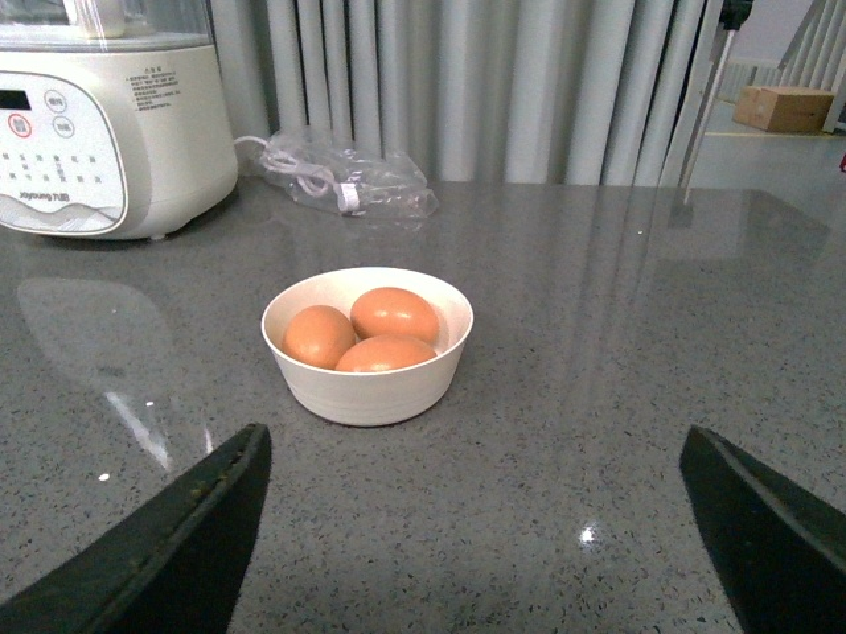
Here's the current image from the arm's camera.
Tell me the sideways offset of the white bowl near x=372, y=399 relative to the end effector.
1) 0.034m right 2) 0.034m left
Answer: 2)
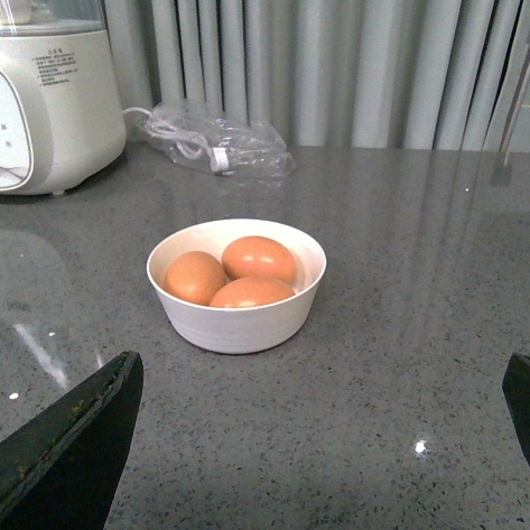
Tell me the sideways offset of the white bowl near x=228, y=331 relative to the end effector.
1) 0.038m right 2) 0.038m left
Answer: 2)
